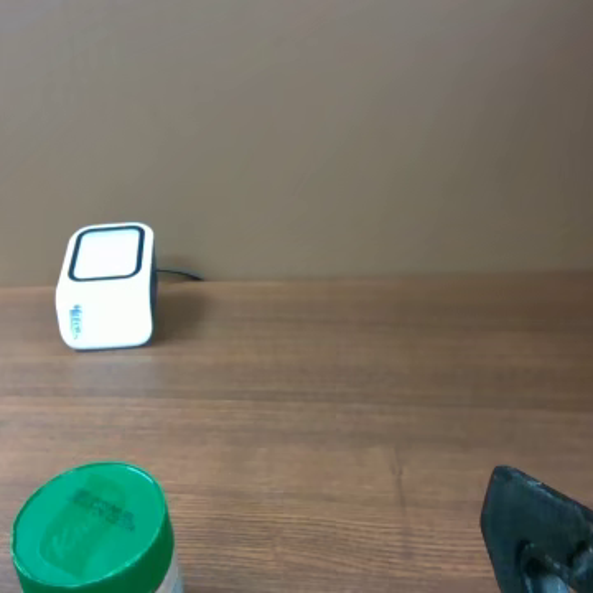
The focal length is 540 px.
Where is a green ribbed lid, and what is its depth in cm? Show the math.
Pixel: (93, 542)
Edges: (14, 527), (170, 527)
Apparent span = 170 − 14 = 156 px
True span ≈ 6.5 cm
Distance from the camera = focal length × true span / apparent span = 540 × 6.5 / 156 = 22.5 cm
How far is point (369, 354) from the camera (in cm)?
47.5
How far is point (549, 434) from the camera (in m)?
0.368
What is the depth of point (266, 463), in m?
0.361
